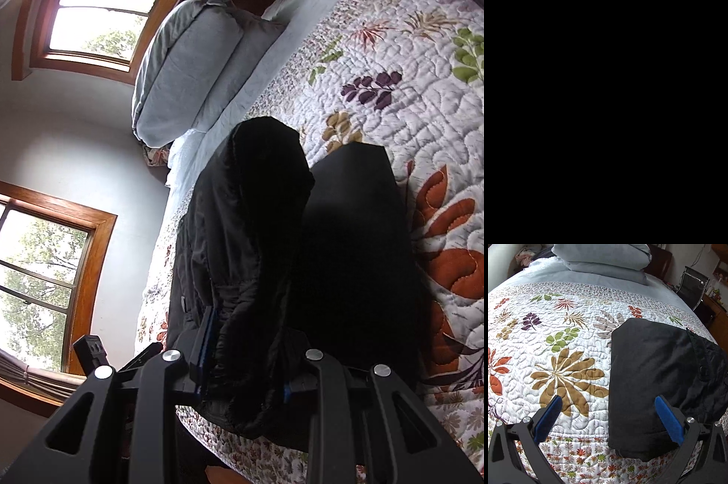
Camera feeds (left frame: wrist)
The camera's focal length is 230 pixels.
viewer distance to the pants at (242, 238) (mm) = 100
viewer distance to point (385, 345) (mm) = 96
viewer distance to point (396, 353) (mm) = 93
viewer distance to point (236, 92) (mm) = 741
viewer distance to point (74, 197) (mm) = 1537
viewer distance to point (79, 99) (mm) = 1500
